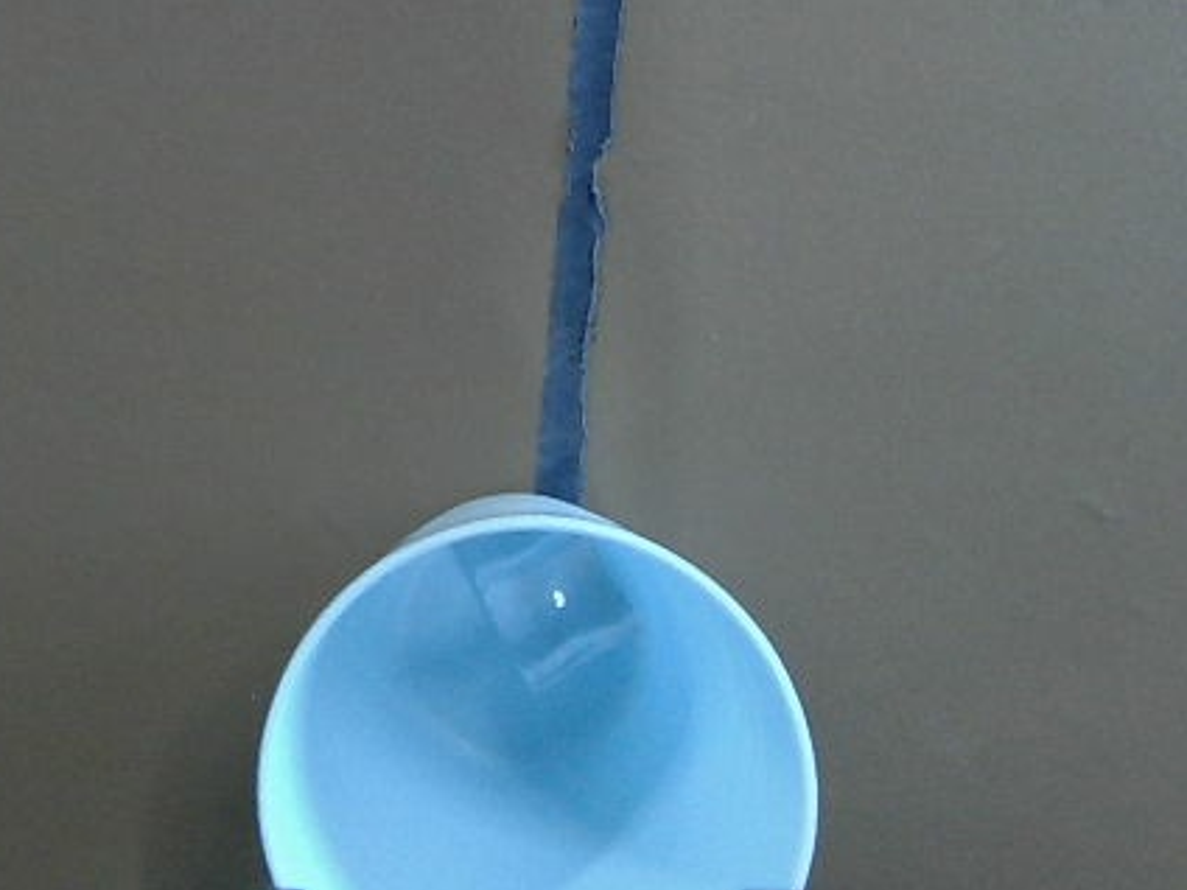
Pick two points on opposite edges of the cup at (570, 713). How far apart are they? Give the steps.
Actual span ≈ 7.5 cm
Edges: (270, 713), (802, 713)
Apparent span = 802 - 270 = 532 px
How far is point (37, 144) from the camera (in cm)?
26.7
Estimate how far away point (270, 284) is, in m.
0.26
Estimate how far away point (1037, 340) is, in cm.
25.7
